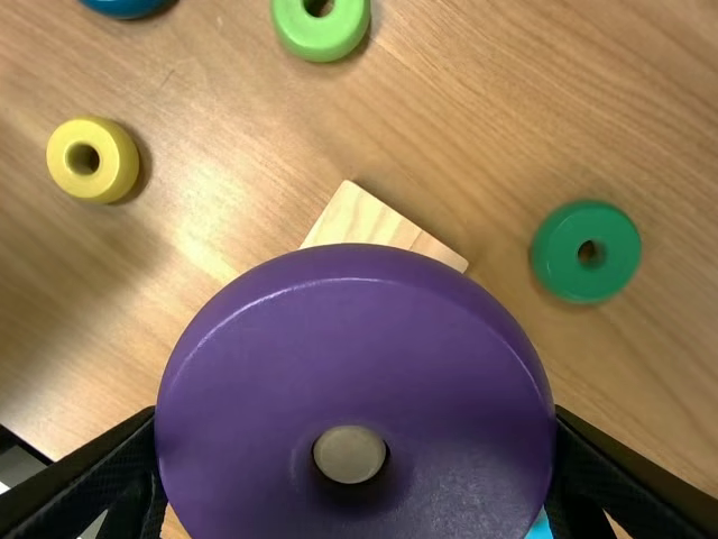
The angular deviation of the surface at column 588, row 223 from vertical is 89°.
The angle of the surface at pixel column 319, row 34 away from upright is 86°.
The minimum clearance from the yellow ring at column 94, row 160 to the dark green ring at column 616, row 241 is 23 centimetres.
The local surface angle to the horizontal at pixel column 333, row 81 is 0°.
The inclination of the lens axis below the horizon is 81°.
